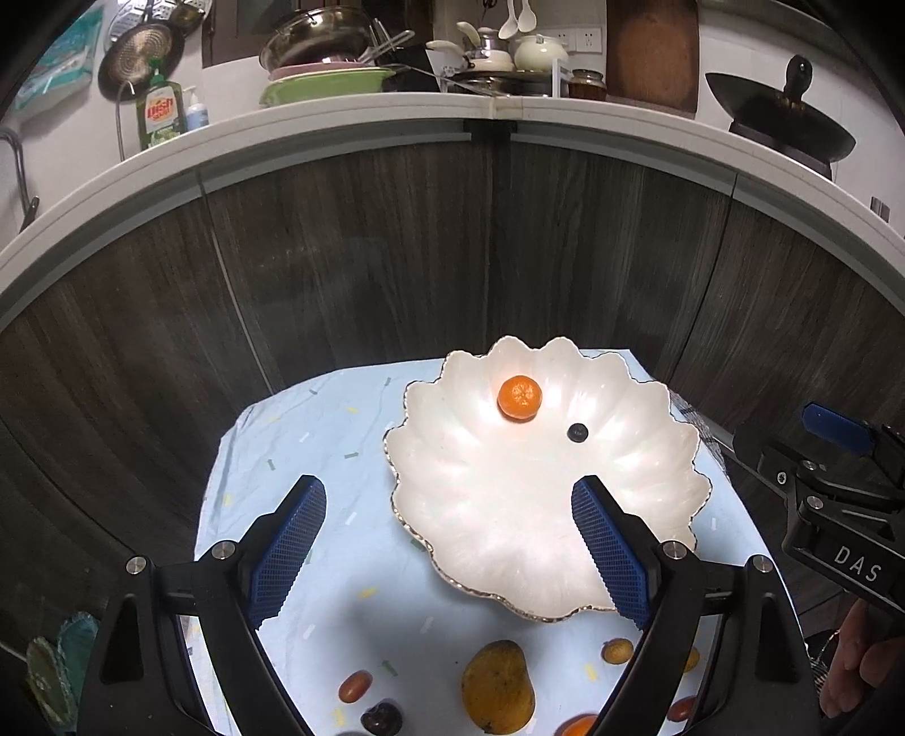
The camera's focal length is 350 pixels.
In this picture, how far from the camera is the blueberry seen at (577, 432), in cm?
~34.2 centimetres
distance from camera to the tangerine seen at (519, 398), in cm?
~34.8 centimetres
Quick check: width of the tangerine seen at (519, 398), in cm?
~4.6 centimetres
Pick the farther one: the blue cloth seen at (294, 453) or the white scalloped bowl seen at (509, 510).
The blue cloth
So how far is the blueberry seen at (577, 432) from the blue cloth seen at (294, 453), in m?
~0.301 metres
